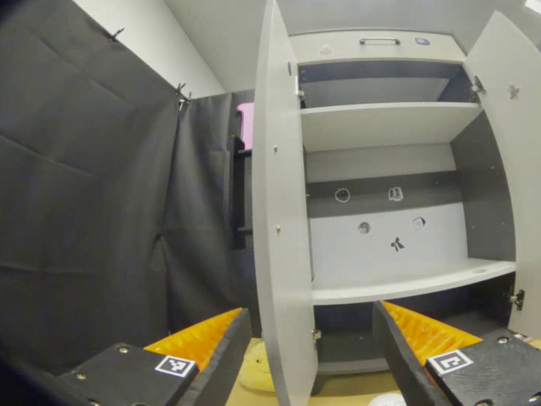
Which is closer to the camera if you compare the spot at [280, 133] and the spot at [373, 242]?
The spot at [280, 133] is nearer the lens.
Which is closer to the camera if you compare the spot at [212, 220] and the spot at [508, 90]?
The spot at [508, 90] is nearer the lens.
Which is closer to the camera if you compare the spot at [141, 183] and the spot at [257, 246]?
The spot at [257, 246] is nearer the lens.
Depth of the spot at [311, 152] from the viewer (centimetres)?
75.4 centimetres.
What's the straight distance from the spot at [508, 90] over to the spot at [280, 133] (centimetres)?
Just about 51.8 centimetres.
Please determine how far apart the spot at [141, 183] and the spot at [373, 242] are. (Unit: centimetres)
My estimate is 96.4 centimetres.
